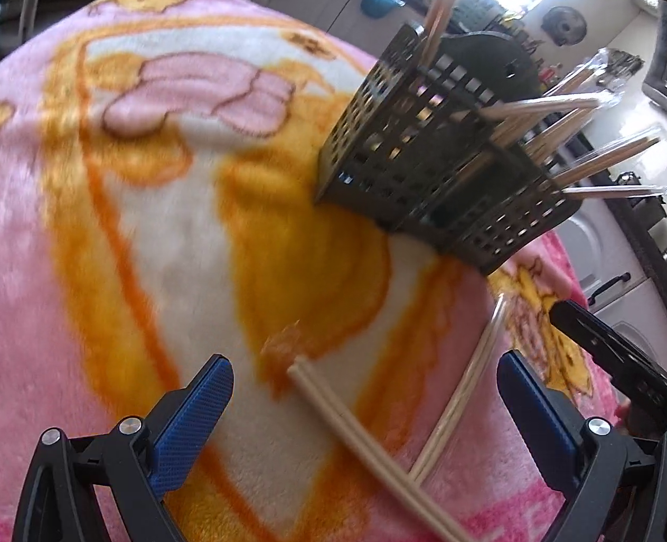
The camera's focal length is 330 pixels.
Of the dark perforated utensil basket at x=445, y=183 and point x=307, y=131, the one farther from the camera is point x=307, y=131.
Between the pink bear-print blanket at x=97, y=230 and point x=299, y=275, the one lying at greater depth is point x=299, y=275.
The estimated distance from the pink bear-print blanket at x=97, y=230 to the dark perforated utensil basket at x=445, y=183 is 199 millimetres.
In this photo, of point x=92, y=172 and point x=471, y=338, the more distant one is point x=471, y=338.
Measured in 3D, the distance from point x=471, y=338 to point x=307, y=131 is 202 millimetres.
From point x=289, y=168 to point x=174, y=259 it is 104 millimetres.
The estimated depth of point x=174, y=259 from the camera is 136 millimetres.
